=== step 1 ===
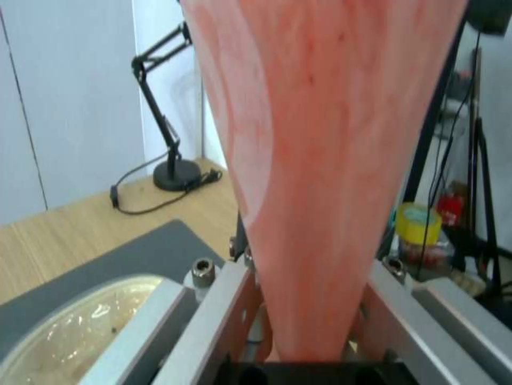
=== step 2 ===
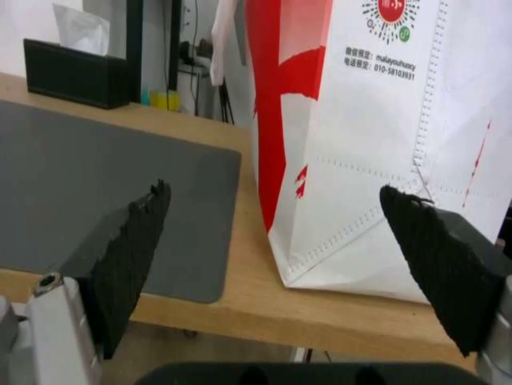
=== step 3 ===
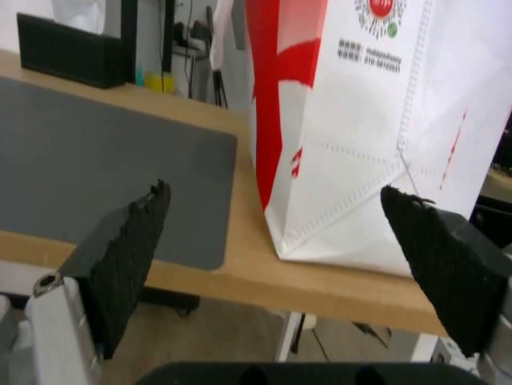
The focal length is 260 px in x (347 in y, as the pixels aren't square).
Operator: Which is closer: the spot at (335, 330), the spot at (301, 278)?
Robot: The spot at (301, 278) is closer.
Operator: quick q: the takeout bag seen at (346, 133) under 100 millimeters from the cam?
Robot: No.
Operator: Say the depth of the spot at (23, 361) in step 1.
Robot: 294 millimeters, roughly.
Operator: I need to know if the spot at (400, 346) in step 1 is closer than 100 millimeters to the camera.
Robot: Yes.
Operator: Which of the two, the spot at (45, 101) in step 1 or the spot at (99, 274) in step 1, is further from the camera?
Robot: The spot at (45, 101) in step 1 is the more distant one.
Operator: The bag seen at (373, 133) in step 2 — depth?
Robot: Around 209 millimeters.
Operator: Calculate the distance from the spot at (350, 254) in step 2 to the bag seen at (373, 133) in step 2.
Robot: Around 82 millimeters, point to point.
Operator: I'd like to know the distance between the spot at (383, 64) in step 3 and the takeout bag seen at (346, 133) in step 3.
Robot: It comes to 52 millimeters.
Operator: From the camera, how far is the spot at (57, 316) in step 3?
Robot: 58 millimeters, roughly.
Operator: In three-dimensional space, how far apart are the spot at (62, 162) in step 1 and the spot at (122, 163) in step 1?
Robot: Looks like 223 millimeters.
